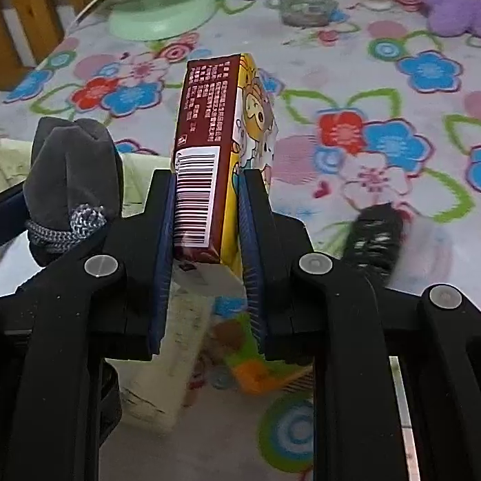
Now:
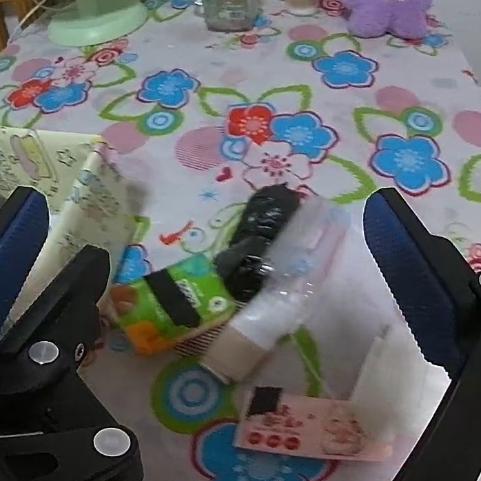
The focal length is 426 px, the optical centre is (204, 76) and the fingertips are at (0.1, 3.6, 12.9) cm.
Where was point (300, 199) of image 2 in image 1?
[404, 220]
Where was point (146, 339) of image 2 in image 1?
[254, 378]
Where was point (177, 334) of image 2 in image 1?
[288, 373]
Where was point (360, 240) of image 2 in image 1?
[465, 264]
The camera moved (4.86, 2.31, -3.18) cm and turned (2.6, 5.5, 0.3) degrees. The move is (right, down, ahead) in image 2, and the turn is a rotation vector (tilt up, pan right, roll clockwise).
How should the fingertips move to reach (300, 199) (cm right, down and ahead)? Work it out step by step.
In image 1: (404, 220)
Lens distortion: too large to triangulate
Depth by eye: about 31.4 cm
Right of the camera: about 7.4 cm
Down from the camera: about 9.6 cm
From the fingertips = (right, down, depth) - fingertips = (7.4, 9.6, 31.4) - (0.1, 3.6, 12.9) = (7.3, 6.0, 18.5) cm
If I closed now, would that point be between the fingertips? no
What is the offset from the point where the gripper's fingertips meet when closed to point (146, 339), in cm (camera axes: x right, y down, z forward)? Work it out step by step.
In image 1: (254, 378)
Lens distortion: too large to triangulate
Depth by eye: about 22.9 cm
Right of the camera: about -3.7 cm
Down from the camera: about 16.6 cm
From the fingertips = (right, down, depth) - fingertips = (-3.7, 16.6, 22.9) - (0.1, 3.6, 12.9) = (-3.8, 13.0, 10.0) cm
If I closed now, would that point be between the fingertips? no
